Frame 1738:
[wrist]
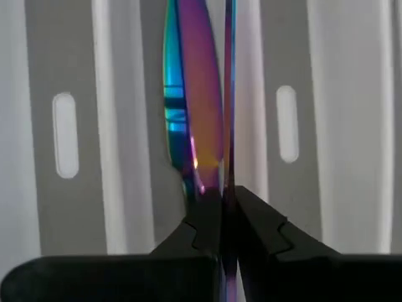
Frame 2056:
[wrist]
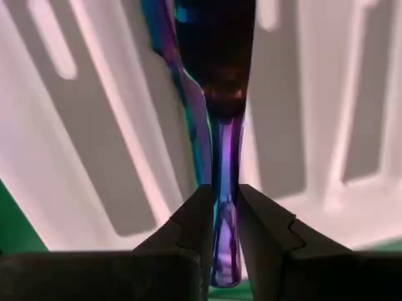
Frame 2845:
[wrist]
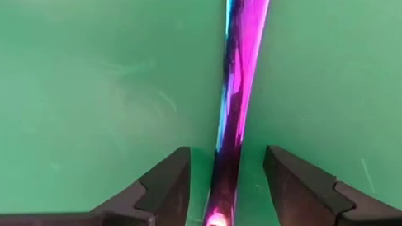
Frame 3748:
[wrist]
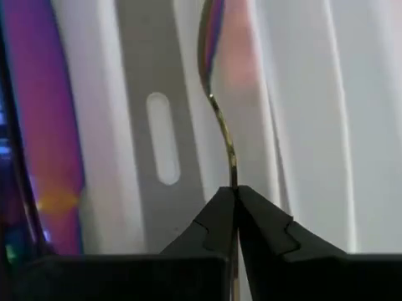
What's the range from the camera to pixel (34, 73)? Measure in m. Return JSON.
{"result_m": 0.093}
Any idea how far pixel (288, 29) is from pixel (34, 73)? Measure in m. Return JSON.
{"result_m": 0.142}
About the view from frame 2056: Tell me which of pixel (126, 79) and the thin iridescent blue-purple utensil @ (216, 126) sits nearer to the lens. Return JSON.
{"result": "thin iridescent blue-purple utensil @ (216, 126)"}
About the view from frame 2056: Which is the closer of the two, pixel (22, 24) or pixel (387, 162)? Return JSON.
{"result": "pixel (22, 24)"}
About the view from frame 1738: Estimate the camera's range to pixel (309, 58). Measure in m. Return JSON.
{"result_m": 0.143}
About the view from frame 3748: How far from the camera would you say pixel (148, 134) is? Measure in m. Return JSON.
{"result_m": 0.118}
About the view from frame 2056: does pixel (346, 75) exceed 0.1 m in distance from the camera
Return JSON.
{"result": true}
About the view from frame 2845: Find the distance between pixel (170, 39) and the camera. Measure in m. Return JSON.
{"result_m": 0.106}
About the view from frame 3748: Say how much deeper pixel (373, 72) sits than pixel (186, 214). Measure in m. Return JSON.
{"result_m": 0.057}
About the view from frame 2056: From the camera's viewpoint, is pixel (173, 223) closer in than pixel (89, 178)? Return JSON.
{"result": true}
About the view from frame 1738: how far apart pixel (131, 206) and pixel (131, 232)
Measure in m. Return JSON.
{"result_m": 0.012}
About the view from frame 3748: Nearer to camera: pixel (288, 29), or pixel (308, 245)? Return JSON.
{"result": "pixel (308, 245)"}
